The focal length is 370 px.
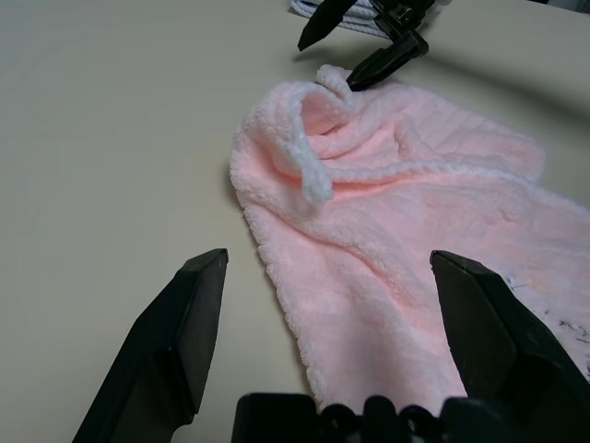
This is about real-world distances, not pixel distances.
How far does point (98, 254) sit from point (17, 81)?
206 mm

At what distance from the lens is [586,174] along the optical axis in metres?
0.289

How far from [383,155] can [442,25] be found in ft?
1.077

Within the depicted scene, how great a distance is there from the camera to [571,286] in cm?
21.4

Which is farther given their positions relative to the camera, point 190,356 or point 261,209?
point 261,209

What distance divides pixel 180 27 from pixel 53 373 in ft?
1.209

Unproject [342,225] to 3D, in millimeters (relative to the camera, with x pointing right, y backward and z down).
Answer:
(29, -216, -1)

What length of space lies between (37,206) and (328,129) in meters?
0.190

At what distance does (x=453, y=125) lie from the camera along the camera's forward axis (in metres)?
0.315

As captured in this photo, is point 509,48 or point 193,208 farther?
point 509,48

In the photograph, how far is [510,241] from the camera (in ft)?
0.762

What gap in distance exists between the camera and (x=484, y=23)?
49.7cm

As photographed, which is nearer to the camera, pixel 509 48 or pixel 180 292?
pixel 180 292

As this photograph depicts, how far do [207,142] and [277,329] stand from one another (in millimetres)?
153

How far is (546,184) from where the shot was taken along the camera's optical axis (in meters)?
0.276

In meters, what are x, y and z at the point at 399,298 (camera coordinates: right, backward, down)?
(0.057, -0.196, 0.039)

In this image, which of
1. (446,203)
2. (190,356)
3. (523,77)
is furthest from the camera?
(523,77)

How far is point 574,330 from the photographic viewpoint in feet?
0.637

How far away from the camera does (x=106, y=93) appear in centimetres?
29.5

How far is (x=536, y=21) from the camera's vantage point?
52.3 cm

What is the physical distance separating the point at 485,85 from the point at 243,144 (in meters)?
0.292

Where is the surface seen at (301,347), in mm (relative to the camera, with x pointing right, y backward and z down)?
(4, -172, 57)

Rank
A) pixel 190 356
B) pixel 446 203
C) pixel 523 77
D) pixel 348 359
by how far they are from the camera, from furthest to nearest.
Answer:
pixel 523 77
pixel 446 203
pixel 348 359
pixel 190 356
